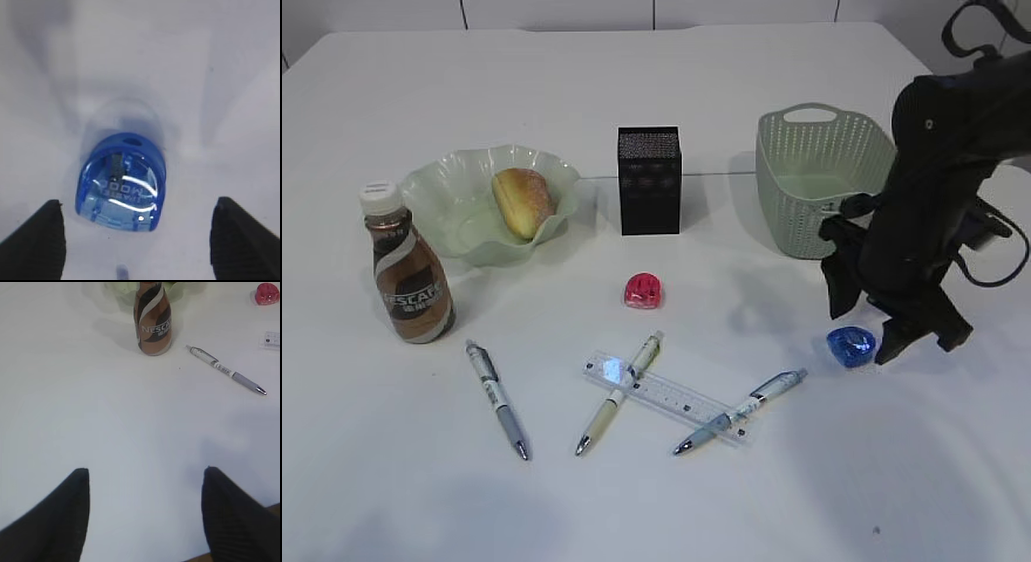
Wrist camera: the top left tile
Would the hand remain short of the blue pencil sharpener near x=121, y=183 following a 4cm forward move along its axis?
no
Sideways and up-down adjustment to point the claw at the blue pencil sharpener near x=121, y=183?
left by 0.5cm; up by 0.1cm
